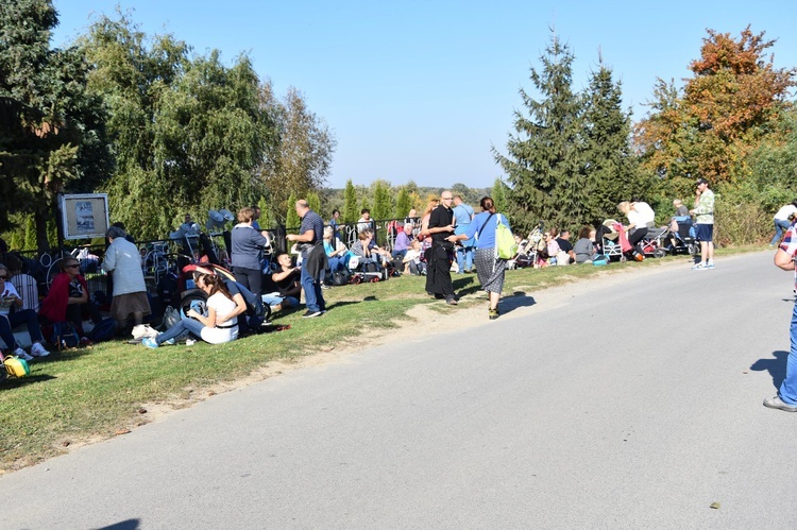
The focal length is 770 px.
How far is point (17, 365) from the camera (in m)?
8.102
